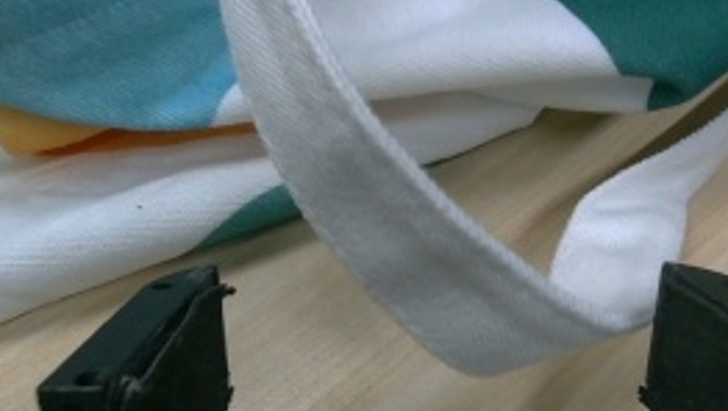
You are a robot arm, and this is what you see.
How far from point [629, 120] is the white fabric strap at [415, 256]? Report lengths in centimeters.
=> roughly 11.4 cm
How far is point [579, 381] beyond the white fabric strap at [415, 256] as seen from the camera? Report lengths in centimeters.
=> roughly 4.2 cm
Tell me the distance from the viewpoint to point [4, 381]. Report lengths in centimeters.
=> roughly 13.8 cm
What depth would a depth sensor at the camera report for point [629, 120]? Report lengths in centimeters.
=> roughly 17.2 cm
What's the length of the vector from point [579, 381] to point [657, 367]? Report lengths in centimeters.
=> roughly 4.9 cm
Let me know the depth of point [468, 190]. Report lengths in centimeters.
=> roughly 16.2 cm
